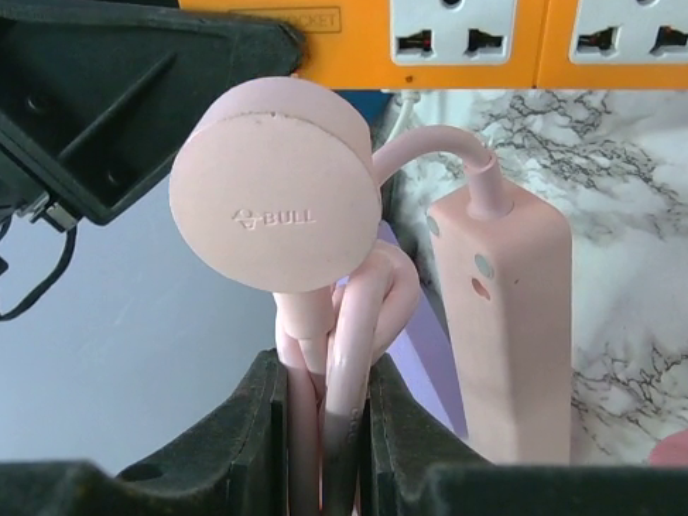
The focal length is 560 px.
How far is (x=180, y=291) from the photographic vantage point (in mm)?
569

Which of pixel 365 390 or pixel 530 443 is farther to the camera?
pixel 530 443

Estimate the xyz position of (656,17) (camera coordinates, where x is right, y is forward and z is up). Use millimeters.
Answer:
(84, 150, 64)

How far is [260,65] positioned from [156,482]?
0.420 ft

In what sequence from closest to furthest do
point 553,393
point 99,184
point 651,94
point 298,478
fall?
point 298,478
point 99,184
point 553,393
point 651,94

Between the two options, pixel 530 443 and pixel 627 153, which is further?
pixel 627 153

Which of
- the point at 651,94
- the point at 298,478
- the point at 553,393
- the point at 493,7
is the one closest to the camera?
the point at 298,478

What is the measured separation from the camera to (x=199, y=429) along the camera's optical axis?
0.09 meters

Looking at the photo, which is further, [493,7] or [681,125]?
[681,125]

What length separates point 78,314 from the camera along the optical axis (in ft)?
1.76

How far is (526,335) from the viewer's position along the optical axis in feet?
0.59

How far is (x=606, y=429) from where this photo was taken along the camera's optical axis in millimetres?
252

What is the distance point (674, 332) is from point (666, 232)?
0.04 metres

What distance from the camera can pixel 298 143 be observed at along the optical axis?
83 millimetres

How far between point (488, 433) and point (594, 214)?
11.3 centimetres

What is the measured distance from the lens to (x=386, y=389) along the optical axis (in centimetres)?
11.1

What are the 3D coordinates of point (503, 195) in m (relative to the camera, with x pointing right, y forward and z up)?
(0.047, 0.162, 0.018)

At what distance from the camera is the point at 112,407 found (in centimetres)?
55.7

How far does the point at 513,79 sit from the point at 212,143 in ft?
0.37

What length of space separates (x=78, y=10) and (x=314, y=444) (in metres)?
0.13

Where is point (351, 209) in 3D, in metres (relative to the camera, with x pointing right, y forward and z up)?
(0.001, 0.090, 0.008)

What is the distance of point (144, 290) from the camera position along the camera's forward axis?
55.7cm

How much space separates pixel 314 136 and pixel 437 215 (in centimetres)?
10.3
